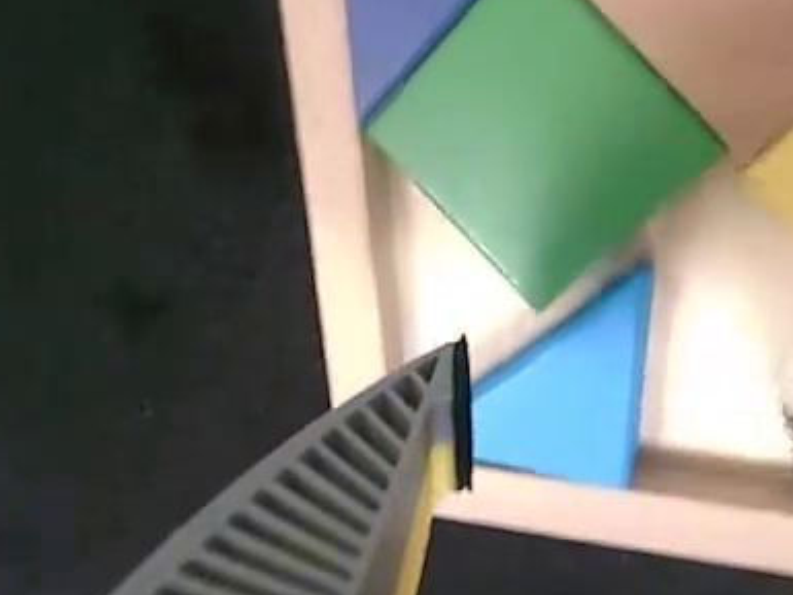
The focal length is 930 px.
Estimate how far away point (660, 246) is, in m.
0.132
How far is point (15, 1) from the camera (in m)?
0.152
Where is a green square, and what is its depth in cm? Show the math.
Location: (532, 124)
Opposite edges: (448, 35), (635, 233)
Apparent size = √((635 − 448)² + (233 − 35)²) = 272 px
Actual size ≈ 3.8 cm
Depth = focal length × actual size ÷ apparent size = 930 × 3.8 ÷ 272 = 13.0 cm
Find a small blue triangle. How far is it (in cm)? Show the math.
Location: (557, 412)
Opposite edges: (502, 364), (642, 377)
Apparent size = √((642 − 502)² + (377 − 364)²) = 141 px
Actual size ≈ 2.2 cm
Depth = focal length × actual size ÷ apparent size = 930 × 2.2 ÷ 141 = 14.5 cm
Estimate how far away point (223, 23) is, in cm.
14.2
